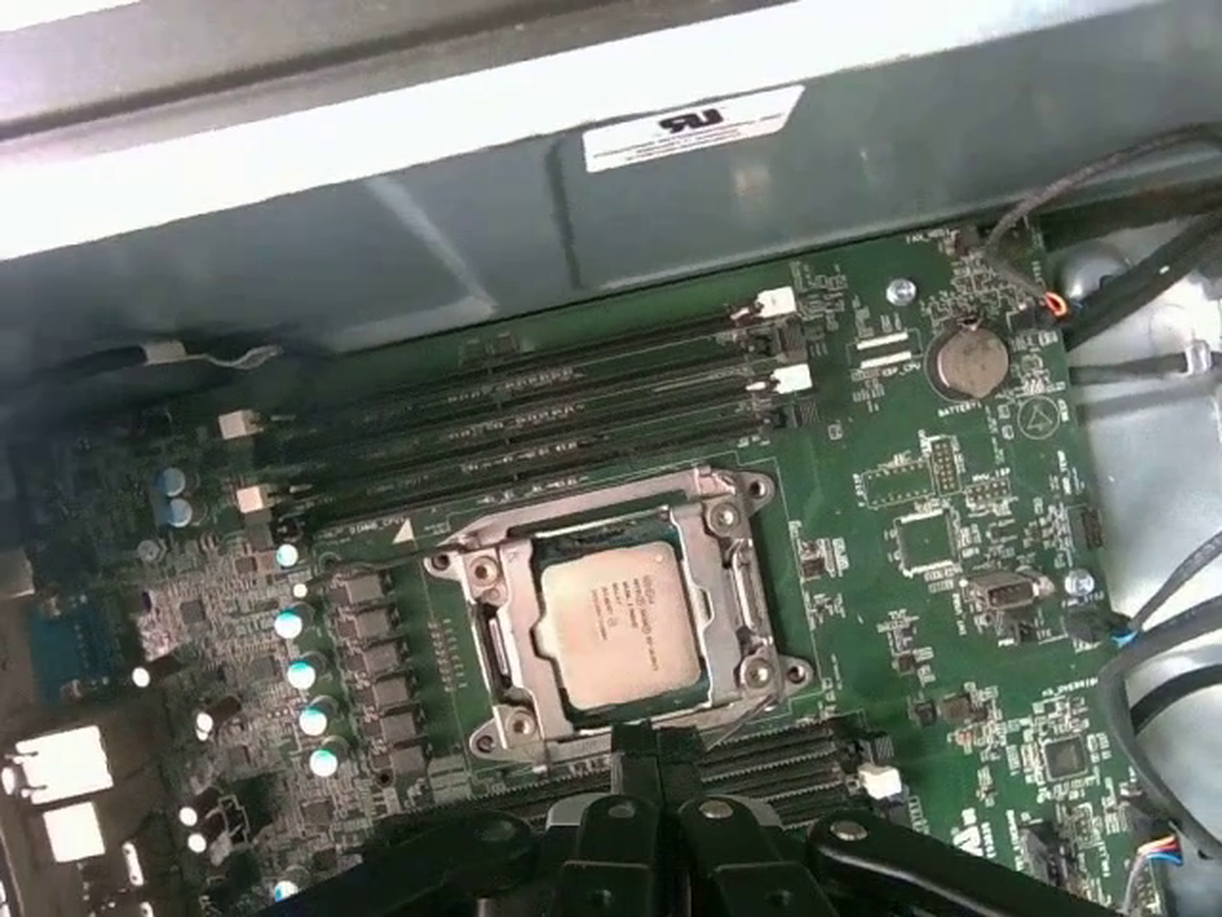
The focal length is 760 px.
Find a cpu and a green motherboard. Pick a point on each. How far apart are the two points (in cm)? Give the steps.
Cpu: at (611, 623), depth ≈ 21.5 cm
Green motherboard: at (936, 516), depth ≈ 22.3 cm
Difference across the image ≈ 10.1 cm
Depth difference = 22.3 - 21.5 = 0.8 cm
Total distance = √(difference across the image² + depth difference²) = √(10.1² + 0.8²) = 10.1 cm
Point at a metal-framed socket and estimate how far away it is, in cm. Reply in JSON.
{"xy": [736, 516], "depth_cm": 21.5}
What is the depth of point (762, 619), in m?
0.219
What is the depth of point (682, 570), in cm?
21.6
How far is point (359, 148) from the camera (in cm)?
6.9
